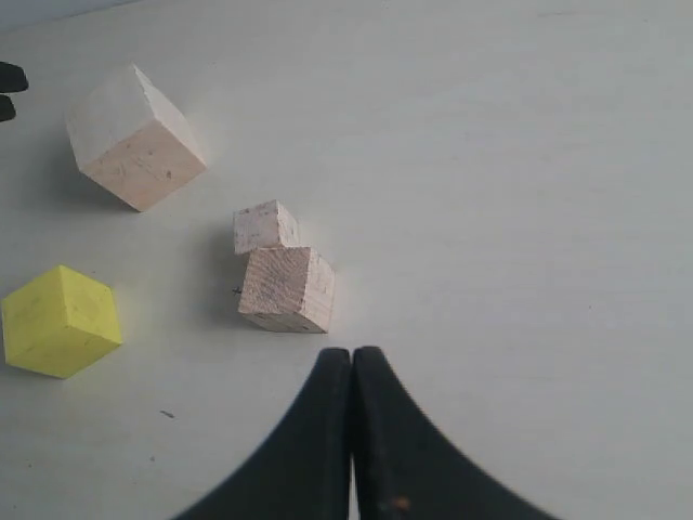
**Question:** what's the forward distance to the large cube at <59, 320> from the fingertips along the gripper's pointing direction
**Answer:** 26.0 cm.

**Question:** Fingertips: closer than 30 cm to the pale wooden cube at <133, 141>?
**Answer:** No.

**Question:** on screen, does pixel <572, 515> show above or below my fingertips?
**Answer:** Pixel <572, 515> appears below the fingertips in the shot.

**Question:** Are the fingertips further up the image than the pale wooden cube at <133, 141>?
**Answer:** No.

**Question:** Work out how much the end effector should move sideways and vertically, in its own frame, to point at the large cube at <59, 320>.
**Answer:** Shift 21.4 cm left and 12.5 cm down.

